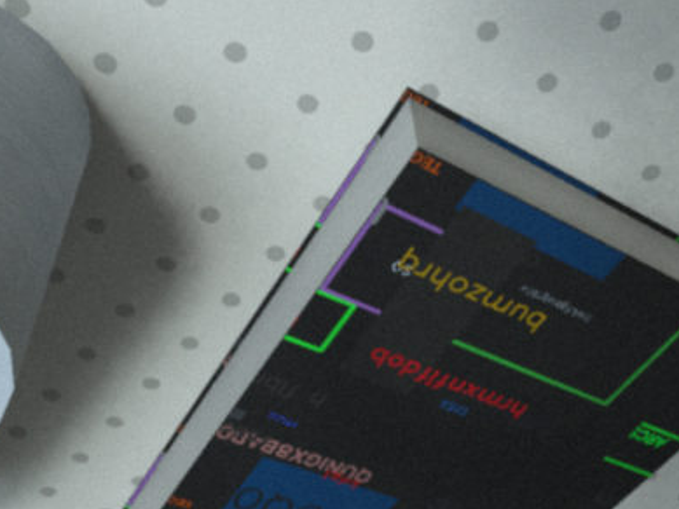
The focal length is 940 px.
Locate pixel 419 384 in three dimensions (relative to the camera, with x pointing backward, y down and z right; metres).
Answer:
(-0.252, 0.035, 0.022)

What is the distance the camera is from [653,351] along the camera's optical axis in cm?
24.7

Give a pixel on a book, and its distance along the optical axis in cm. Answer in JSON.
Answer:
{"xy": [445, 394], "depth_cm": 25.5}

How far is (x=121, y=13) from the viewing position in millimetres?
218

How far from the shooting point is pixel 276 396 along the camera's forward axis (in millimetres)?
253

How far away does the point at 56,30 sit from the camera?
0.725ft

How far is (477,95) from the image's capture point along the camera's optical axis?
232mm

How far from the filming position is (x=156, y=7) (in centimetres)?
21.8

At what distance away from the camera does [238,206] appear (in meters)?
0.25

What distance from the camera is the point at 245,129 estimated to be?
9.32 inches
